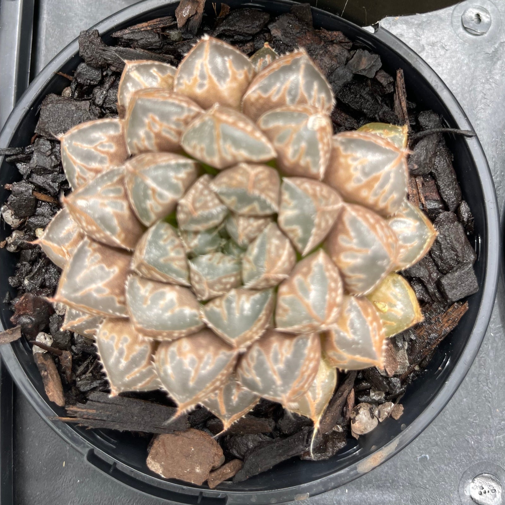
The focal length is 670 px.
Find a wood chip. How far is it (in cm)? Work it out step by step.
Location: (125, 414)
Endpoints: (66, 408), (188, 423)
Size in pixels = √((188 - 66)² + (423 - 408)²) = 123 px
Actual size ≈ 3.5 cm
Distance = focal length · actual size / size in pixels = 670 · 3.5 / 123 = 19.1 cm
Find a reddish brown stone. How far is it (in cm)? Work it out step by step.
Location: (184, 455)
Endpoints: (148, 456), (222, 455)
Size in pixels = √((222 - 148)² + (456 - 455)²) = 74 px
Actual size ≈ 2.1 cm
Distance = focal length · actual size / size in pixels = 670 · 2.1 / 74 = 19.0 cm
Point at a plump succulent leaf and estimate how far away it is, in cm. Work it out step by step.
Location: (226, 139)
Endpoints: (185, 132), (272, 146)
Size in pixels = √((272 - 185)² + (146 - 132)²) = 88 px
Actual size ≈ 1.8 cm
Distance = focal length · actual size / size in pixels = 670 · 1.8 / 88 = 13.7 cm
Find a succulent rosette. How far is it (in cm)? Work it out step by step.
Location: (234, 233)
Endpoints: (82, 124), (382, 348)
Size in pixels = √((382 - 82)² + (348 - 124)²) = 374 px
Actual size ≈ 8.1 cm
Distance = focal length · actual size / size in pixels = 670 · 8.1 / 374 = 14.5 cm
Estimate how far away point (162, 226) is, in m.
0.145
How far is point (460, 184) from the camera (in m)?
0.195
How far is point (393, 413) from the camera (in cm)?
19.1
